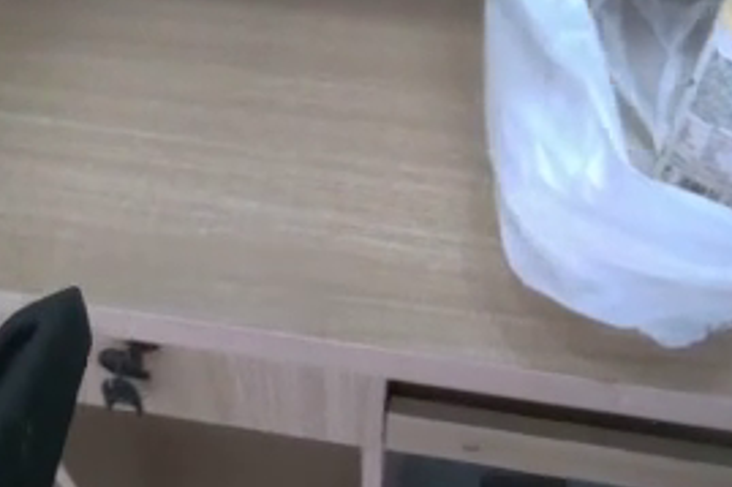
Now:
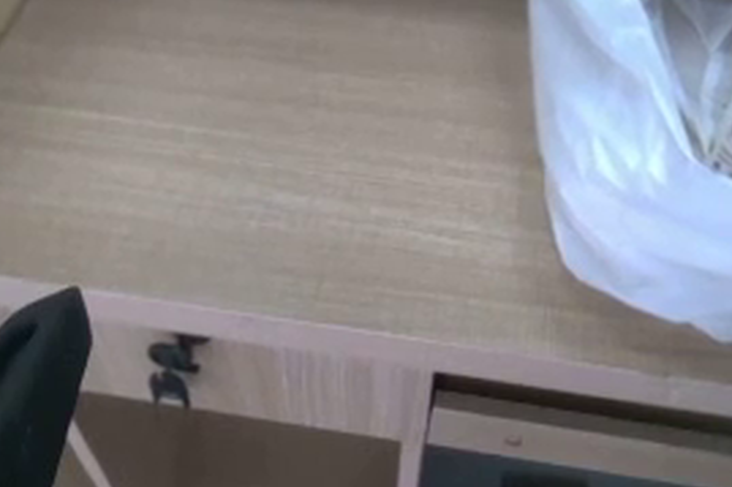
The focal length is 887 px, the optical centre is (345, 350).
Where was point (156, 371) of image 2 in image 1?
[108, 378]
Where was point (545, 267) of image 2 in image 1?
[495, 273]
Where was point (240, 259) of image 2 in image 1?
[188, 266]
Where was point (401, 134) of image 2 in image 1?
[354, 139]
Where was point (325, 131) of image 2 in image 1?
[278, 136]
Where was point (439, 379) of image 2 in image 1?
[393, 386]
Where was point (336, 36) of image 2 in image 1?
[292, 40]
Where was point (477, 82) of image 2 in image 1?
[433, 86]
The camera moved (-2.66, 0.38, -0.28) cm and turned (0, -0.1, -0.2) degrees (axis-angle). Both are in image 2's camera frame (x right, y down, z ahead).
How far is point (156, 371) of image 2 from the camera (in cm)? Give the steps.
Match in image 1: (108, 378)
Lens distortion: small
Without the rotation = (108, 378) rotated by (0, 0.1, 0.2) degrees = (110, 377)
Parallax in x = 110 − 156 = -46 px
Pixels from centre = 110 − 345 = -235 px
Depth = (focal length × move right − pixels from centre × move ahead) ÷ parallax = (887 × (-2.66) − (-235) × (-0.28)) ÷ (-46) = (-2359.42 − 65.8) ÷ (-46) = -2425.22 ÷ (-46) = 52.7 cm
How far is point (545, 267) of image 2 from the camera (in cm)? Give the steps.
Match in image 1: (495, 273)
Lens distortion: small
Without the rotation = (495, 273) rotated by (0, 0.1, 0.2) degrees = (497, 274)
Parallax in x = 497 − 545 = -48 px
Pixels from centre = 497 − 345 = 152 px
Depth = (focal length × move right − pixels from centre × move ahead) ÷ parallax = (887 × (-2.66) − 152 × (-0.28)) ÷ (-48) = (-2359.42 − (-42.56)) ÷ (-48) = -2316.86 ÷ (-48) = 48.3 cm
